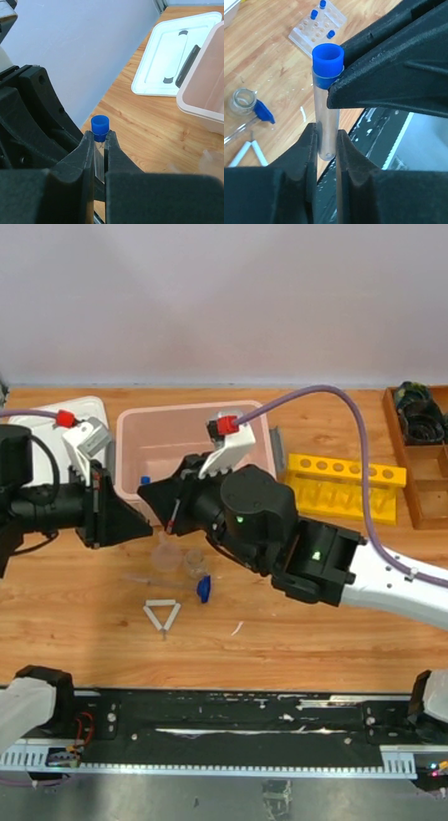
how far from the blue cap seen at 327,67 are the gripper tips right now
Report lengths in meters. A rough figure will do. Answer in JSON. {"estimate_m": 0.07}
